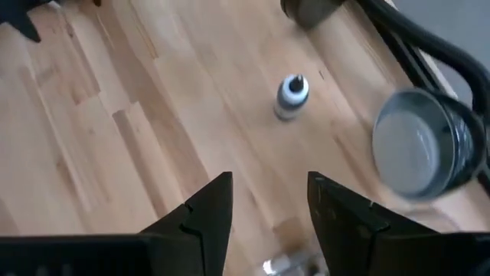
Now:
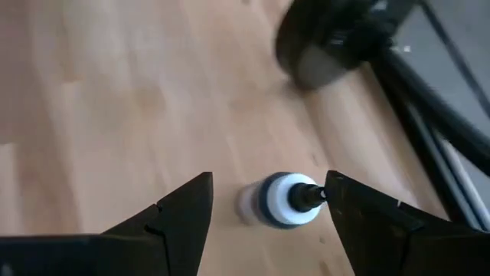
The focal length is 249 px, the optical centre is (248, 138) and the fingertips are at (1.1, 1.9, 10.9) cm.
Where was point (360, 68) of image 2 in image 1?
[347, 1]
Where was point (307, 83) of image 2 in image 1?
[308, 22]
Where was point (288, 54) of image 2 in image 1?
[291, 1]
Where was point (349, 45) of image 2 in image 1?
out of view
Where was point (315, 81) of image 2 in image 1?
[313, 20]
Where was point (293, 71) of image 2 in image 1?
[296, 16]
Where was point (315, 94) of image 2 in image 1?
[315, 30]
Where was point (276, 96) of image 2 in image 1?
[288, 38]
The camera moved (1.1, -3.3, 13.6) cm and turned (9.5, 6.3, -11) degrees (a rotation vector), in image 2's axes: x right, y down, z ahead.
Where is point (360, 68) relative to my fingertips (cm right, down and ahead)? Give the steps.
In image 1: (347, 1)
Lens distortion: small
Corrected for the turn = (347, 1) rotated by (-9.5, -6.3, 11) degrees = (329, 71)
Disparity in x = 329 - 360 = -31 px
Pixels from centre = 329 - 248 = 81 px
Depth = (focal length * move right - pixels from centre * move ahead) / disparity = (249 * 1.1 - 81 * 13.6) / (-31) = (273.9 - 1101.6) / (-31) = -827.7 / (-31) = 26.7 cm
Right of the camera = (x - centre x) * depth / focal length = (360 - 248) * 26.7 / 249 = 12.0 cm
Down from the camera = (y - centre y) * depth / focal length = (68 - 138) * 26.7 / 249 = -7.5 cm
Offset = (right, down, depth) - fingertips = (12.0, -7.5, 26.7) - (1.1, 1.9, 10.9) = (10.9, -9.4, 15.8) cm
If I closed now, would that point be between the fingertips? no
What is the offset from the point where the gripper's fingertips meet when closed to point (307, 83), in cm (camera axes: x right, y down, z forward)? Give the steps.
In image 1: (308, 22)
Lens distortion: small
Corrected for the turn = (308, 22) rotated by (-9.5, -6.3, 11) degrees = (293, 81)
Disparity in x = 293 - 307 = -14 px
Pixels from centre = 293 - 248 = 45 px
Depth = (focal length * move right - pixels from centre * move ahead) / disparity = (249 * 1.1 - 45 * 13.6) / (-14) = (273.9 - 612) / (-14) = -338.1 / (-14) = 24.2 cm
Right of the camera = (x - centre x) * depth / focal length = (307 - 248) * 24.2 / 249 = 5.7 cm
Down from the camera = (y - centre y) * depth / focal length = (83 - 138) * 24.2 / 249 = -5.3 cm
Offset = (right, down, depth) - fingertips = (5.7, -5.3, 24.2) - (1.1, 1.9, 10.9) = (4.6, -7.2, 13.3) cm
If I closed now, would that point be between the fingertips? no
